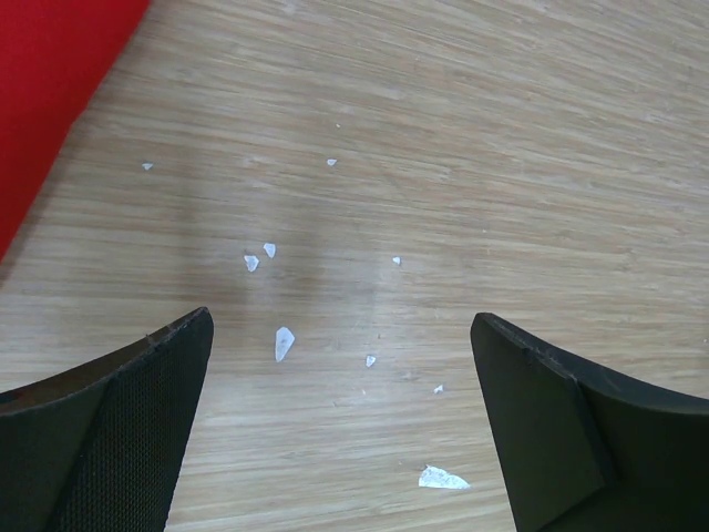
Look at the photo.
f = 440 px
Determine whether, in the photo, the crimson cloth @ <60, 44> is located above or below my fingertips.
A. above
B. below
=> A.
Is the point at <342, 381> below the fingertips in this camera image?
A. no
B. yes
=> B.
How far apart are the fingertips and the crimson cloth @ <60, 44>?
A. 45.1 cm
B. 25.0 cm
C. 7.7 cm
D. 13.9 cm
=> D.
